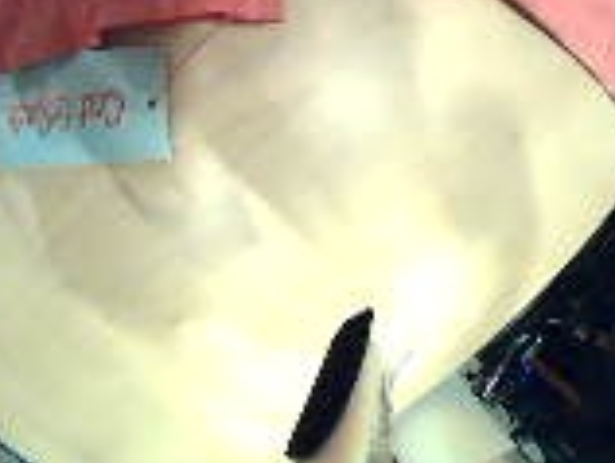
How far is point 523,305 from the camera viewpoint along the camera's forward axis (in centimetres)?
20.4

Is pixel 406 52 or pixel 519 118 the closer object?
pixel 406 52

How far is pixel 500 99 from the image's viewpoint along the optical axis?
0.116 m

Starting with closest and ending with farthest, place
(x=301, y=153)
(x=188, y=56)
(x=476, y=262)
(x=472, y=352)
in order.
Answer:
(x=188, y=56) < (x=301, y=153) < (x=476, y=262) < (x=472, y=352)

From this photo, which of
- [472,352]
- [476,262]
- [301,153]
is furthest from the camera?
[472,352]

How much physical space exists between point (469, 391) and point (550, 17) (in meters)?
0.306

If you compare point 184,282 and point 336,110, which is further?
point 184,282

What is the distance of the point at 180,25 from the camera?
86 mm

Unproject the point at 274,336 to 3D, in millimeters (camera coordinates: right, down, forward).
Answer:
(-19, 55, 157)

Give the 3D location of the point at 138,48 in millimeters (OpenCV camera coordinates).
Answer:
(-62, -56, 84)

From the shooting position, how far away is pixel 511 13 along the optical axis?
0.094 m

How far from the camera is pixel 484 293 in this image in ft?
0.595

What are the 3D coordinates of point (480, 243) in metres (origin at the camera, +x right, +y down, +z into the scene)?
(0.102, 0.011, 0.158)

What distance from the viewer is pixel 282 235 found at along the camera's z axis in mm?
131

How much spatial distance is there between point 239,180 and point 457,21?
116 mm

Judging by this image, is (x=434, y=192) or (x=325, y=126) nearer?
(x=325, y=126)

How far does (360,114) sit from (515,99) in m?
0.090

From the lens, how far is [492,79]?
11.0 cm

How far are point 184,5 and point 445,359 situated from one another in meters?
0.258

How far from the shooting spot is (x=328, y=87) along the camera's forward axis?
104 millimetres

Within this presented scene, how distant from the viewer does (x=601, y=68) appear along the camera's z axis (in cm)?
11.3

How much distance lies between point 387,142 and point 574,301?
38.6 cm

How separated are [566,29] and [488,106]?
82 mm
